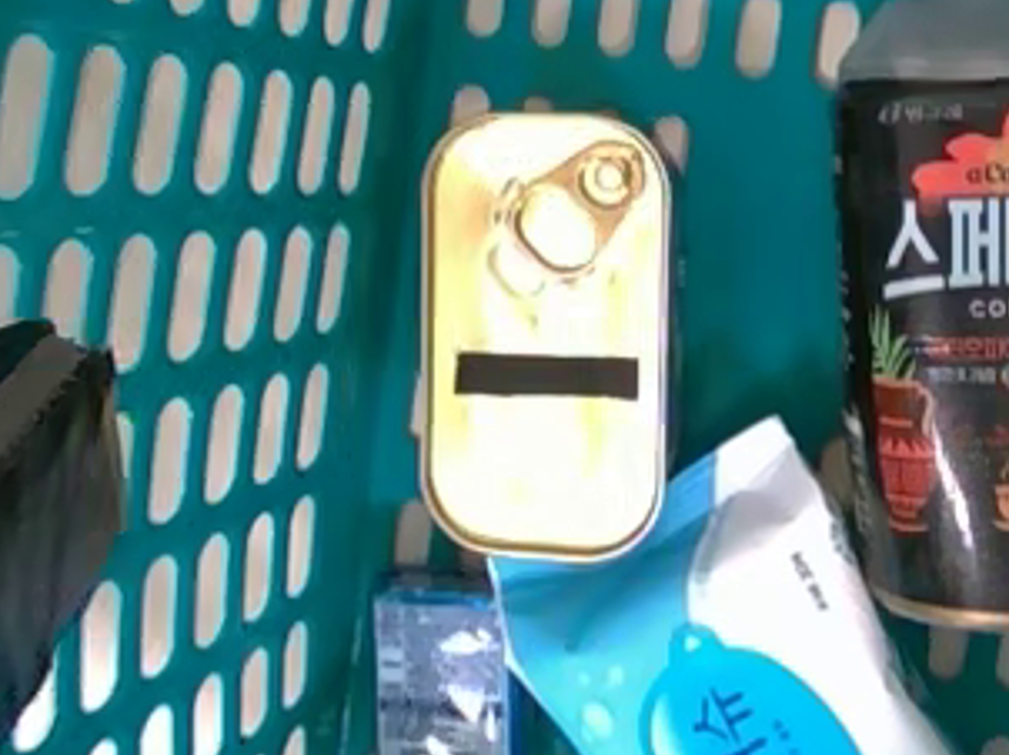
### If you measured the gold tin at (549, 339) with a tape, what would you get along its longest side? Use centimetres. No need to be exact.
10 centimetres

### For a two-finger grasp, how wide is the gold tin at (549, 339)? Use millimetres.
56 millimetres

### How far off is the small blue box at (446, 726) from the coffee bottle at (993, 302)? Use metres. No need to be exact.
0.18 metres

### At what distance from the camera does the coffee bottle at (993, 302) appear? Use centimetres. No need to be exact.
27 centimetres

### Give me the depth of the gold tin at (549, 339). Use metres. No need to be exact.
0.29 metres

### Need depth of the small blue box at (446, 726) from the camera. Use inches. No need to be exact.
13 inches

